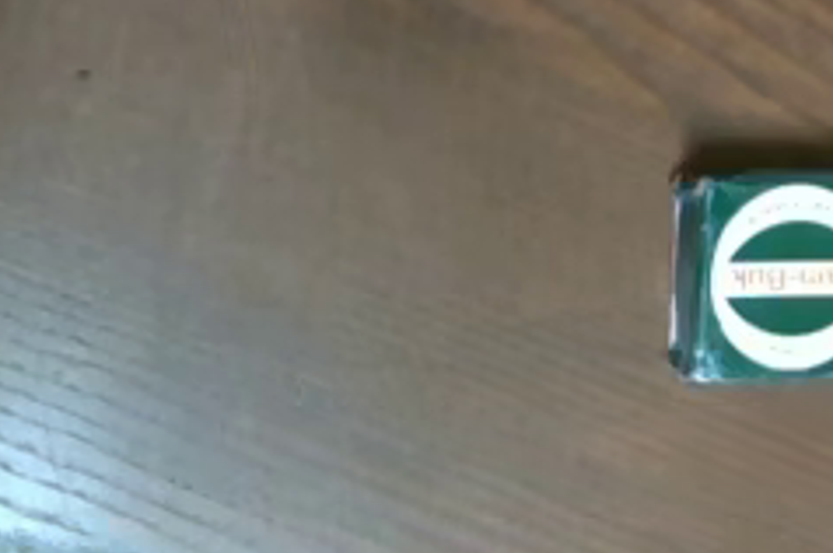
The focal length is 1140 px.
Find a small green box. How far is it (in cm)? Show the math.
Location: (782, 232)
Edge pixels: (778, 378), (782, 171)
Span in pixels = sqrt((782 - 778)^2 + (378 - 171)^2) = 207 px
Actual span ≈ 6.3 cm
Distance from the camera = focal length * actual span / span in pixels = 1140 * 6.3 / 207 = 34.7 cm
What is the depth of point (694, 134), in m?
0.362
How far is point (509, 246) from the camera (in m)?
0.354
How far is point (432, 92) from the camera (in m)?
0.347
